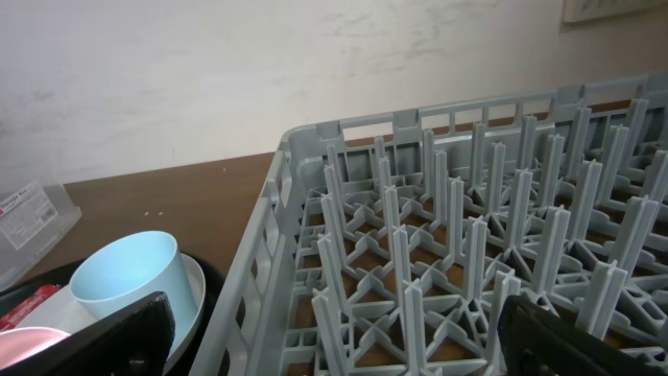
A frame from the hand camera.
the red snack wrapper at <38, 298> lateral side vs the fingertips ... Left.
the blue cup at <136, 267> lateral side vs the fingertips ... Left.
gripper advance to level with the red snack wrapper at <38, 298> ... 21 cm.
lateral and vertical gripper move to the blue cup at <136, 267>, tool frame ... 16 cm left, 11 cm down.
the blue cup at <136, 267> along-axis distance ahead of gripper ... 15 cm.
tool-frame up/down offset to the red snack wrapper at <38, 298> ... 19 cm down.
